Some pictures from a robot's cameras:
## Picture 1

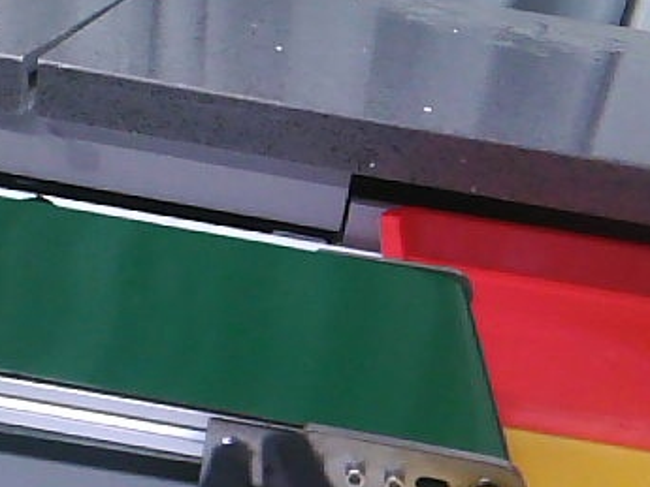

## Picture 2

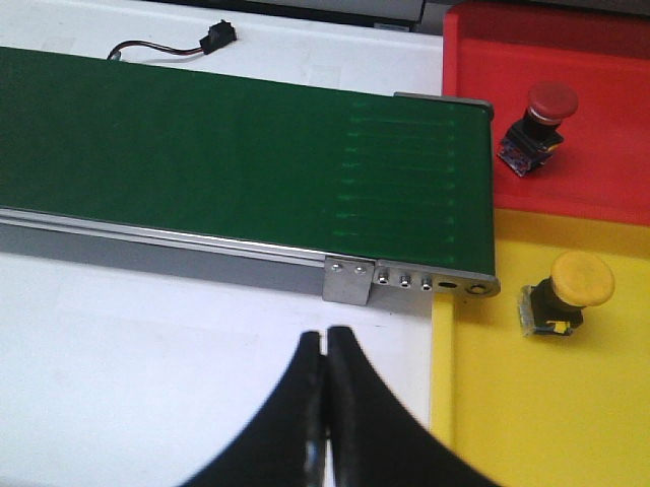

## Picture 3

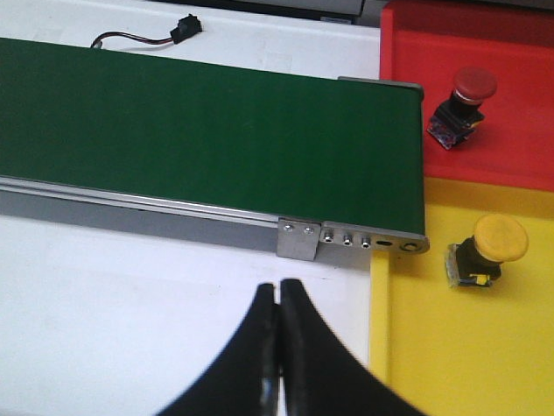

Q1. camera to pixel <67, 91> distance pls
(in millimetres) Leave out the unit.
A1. 387

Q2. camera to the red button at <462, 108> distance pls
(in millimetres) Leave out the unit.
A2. 396

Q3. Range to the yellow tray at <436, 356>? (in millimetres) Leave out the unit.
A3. 337

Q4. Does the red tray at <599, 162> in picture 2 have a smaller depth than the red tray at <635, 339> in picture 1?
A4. Yes.

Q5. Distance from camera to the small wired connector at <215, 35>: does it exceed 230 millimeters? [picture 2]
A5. Yes.

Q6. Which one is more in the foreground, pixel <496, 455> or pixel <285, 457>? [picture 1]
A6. pixel <285, 457>

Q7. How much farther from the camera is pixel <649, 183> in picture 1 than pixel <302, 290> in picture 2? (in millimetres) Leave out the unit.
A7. 220

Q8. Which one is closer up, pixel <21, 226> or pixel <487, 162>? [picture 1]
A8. pixel <21, 226>

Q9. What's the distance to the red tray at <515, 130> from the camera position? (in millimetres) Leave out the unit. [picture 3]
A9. 453

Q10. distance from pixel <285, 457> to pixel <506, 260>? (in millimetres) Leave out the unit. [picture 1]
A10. 556

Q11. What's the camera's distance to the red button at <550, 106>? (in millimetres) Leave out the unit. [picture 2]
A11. 383

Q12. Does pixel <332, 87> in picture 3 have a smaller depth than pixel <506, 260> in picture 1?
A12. Yes.

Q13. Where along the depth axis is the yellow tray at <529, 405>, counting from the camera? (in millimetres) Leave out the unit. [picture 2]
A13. 339

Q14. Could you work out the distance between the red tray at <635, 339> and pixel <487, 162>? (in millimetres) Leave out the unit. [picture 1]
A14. 145

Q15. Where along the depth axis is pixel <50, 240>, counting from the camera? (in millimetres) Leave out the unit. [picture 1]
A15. 432

